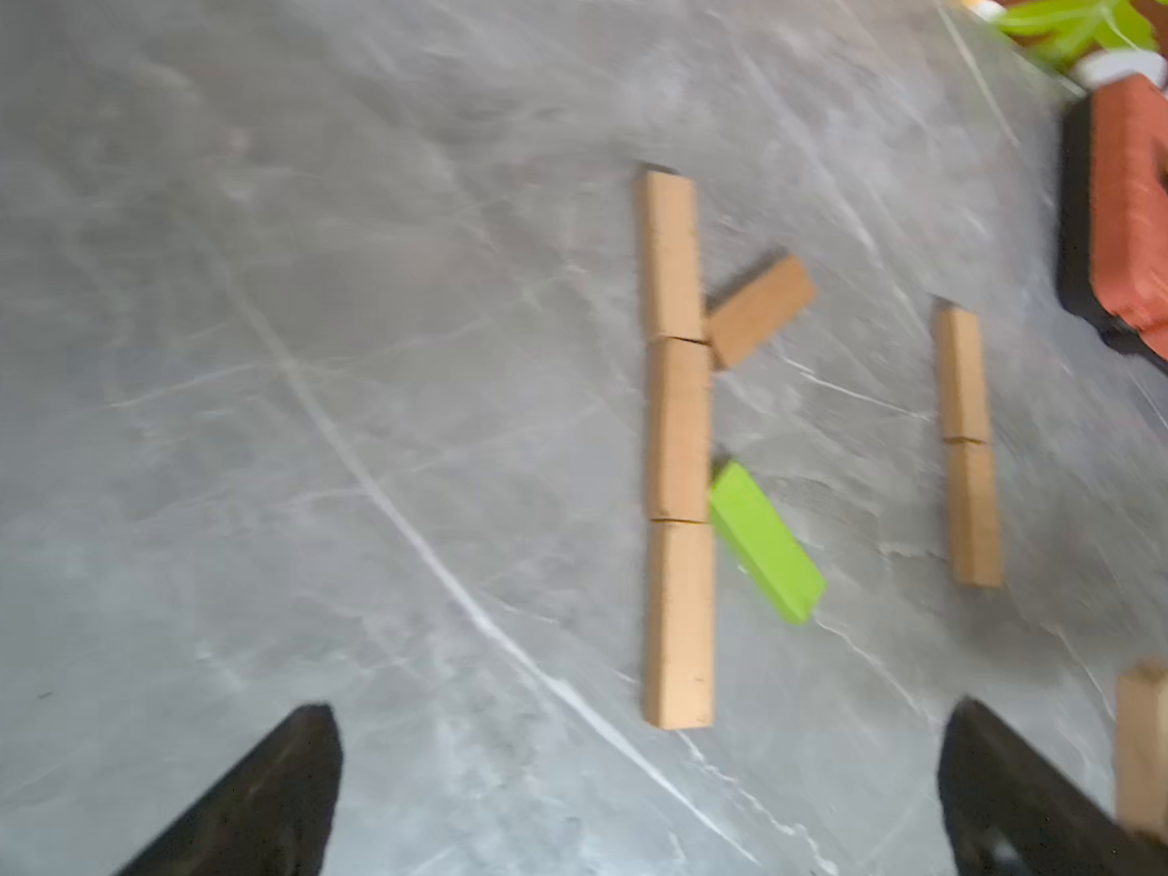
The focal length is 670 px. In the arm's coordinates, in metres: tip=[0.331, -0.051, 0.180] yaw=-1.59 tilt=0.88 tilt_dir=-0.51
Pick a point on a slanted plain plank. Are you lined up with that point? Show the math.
Slanted plain plank: pixel (776, 296)
Spot straight below the gripper: (396, 641)
Offset right in the picture ~ 0.168 m
Offset up in the picture ~ 0.147 m
Picture right, in the arm's axes = (cos(yaw), sin(yaw)) = (cos(-1.59), sin(-1.59)) = (-0.019, -1.000)
Picture up, in the arm's axes = (-sin(yaw), cos(yaw)) = (1.000, -0.019)
Move = offset right * picture right + offset up * picture up = 0.168 * (-0.019, -1.000) + 0.147 * (1.000, -0.019) = (0.144, -0.171) m
Target = tip + move = (0.331, -0.051) + (0.144, -0.171) = (0.475, -0.222) m
Distance to move = sqrt(0.144**2 + (-0.171)**2) = 0.224 m
Lined up (within 0.02 m)? 0.224 >= 0.02, so no
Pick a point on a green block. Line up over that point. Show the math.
Green block: pixel (756, 533)
Spot straight below the gripper: (396, 641)
Offset right in the picture ~ 0.151 m
Offset up in the picture ~ 0.038 m
Picture right, in the arm's axes = (cos(yaw), sin(yaw)) = (cos(-1.59), sin(-1.59)) = (-0.019, -1.000)
Picture up, in the arm's axes = (-sin(yaw), cos(yaw)) = (1.000, -0.019)
Move = offset right * picture right + offset up * picture up = 0.151 * (-0.019, -1.000) + 0.038 * (1.000, -0.019) = (0.035, -0.152) m
Target = tip + move = (0.331, -0.051) + (0.035, -0.152) = (0.366, -0.203) m
Distance to move = sqrt(0.035**2 + (-0.152)**2) = 0.156 m
Lined up to begin with (within 0.02 m)? 0.156 >= 0.02, so no
